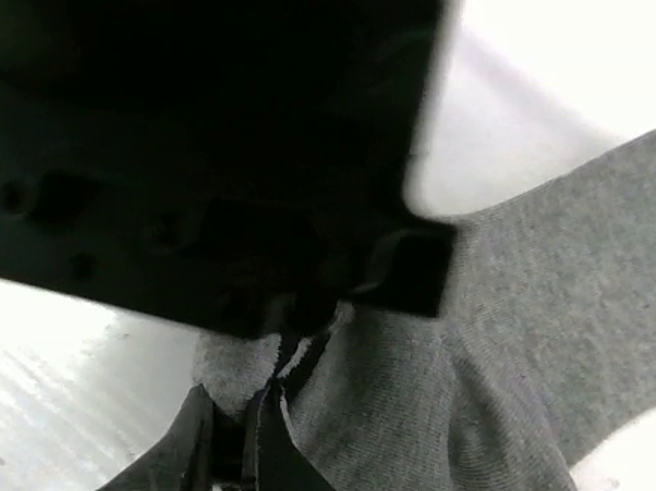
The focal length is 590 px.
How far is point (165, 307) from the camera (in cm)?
7.7
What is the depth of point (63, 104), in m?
0.065
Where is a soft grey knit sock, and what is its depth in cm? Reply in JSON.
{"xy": [584, 318], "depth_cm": 18.3}
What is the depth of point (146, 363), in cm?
16.8
